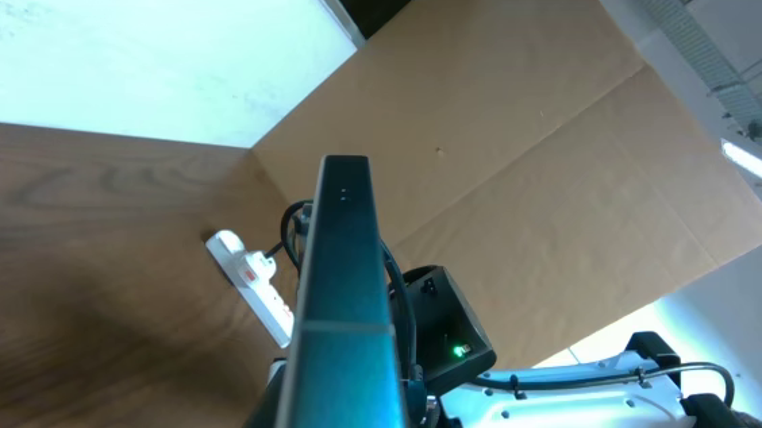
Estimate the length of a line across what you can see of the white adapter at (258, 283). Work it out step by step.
True size ≈ 6.3 cm
Edges: (242, 296), (274, 272)
Size in the image = √((274 − 242)² + (296 − 272)²) = 40 px
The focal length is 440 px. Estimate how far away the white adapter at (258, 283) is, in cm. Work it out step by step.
Depth = focal length × true size / size in the image = 440 × 6.3 / 40 = 69.3 cm
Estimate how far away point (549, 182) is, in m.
0.914
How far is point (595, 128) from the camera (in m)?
0.873
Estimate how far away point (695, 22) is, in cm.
267.8
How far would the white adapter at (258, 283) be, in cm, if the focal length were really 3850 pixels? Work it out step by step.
Depth = focal length × true size / size in the image = 3850 × 6.3 / 40 = 606.4 cm
